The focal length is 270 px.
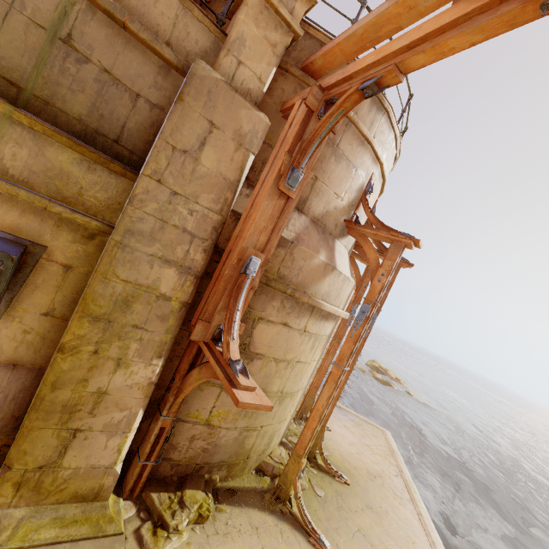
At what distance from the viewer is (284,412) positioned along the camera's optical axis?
16.8 ft

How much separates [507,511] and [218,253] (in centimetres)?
2077

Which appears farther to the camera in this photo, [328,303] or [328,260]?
[328,303]

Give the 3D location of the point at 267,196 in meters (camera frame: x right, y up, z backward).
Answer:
(-0.09, 0.93, -3.25)

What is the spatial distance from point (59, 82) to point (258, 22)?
95.6 inches

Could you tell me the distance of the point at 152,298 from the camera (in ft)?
10.5

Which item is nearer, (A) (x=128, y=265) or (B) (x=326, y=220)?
(A) (x=128, y=265)

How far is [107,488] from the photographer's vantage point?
3.19 meters

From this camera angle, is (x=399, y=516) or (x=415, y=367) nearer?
(x=399, y=516)

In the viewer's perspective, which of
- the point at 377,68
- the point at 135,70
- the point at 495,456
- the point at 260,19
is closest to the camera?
the point at 377,68

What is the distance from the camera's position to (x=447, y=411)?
109ft

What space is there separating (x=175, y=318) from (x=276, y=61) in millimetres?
3632

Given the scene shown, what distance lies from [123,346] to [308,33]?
16.7 feet

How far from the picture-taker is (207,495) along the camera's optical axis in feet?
13.0

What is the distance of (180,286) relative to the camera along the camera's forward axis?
132 inches

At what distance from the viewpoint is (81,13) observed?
280cm

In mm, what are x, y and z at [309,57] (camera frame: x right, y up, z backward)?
(507, 3162, -4008)

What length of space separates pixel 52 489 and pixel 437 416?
104 ft

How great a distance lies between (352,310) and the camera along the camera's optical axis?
773 centimetres

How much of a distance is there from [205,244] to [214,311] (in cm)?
86

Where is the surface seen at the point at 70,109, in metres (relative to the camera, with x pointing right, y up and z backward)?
(-2.18, 1.76, -2.93)

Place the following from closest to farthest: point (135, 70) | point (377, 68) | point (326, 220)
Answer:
point (377, 68)
point (135, 70)
point (326, 220)

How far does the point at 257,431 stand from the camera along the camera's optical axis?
4.68 meters
